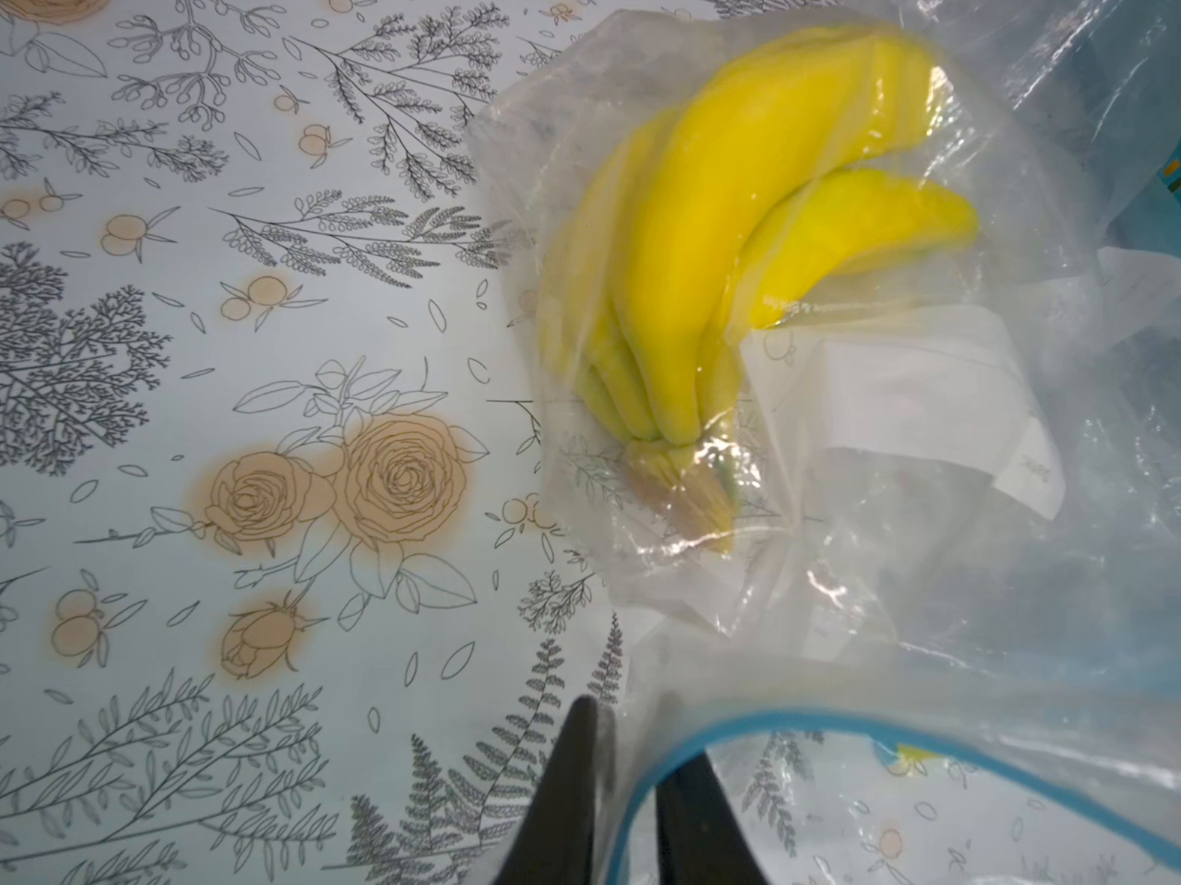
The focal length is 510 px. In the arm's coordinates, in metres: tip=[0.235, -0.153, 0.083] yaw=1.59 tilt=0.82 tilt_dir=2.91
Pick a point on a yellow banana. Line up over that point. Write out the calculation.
Yellow banana: pixel (823, 100)
Spot straight below the gripper: (562, 673)
Error right in the image ≈ 0.063 m
Error up in the image ≈ 0.156 m
Image right, in the arm's axes = (cos(yaw), sin(yaw)) = (cos(1.59), sin(1.59)) = (-0.019, 1.000)
Image up, in the arm's axes = (-sin(yaw), cos(yaw)) = (-1.000, -0.019)
Move = error right * image right + error up * image up = 0.063 * (-0.019, 1.000) + 0.156 * (-1.000, -0.019) = (-0.157, 0.060) m
New position = tip + move = (0.235, -0.153) + (-0.157, 0.060) = (0.078, -0.093) m
Distance to move = sqrt((-0.157)^2 + 0.060^2) = 0.168 m
Lined up before moving (within 0.02 m)? 0.168 >= 0.02, so no
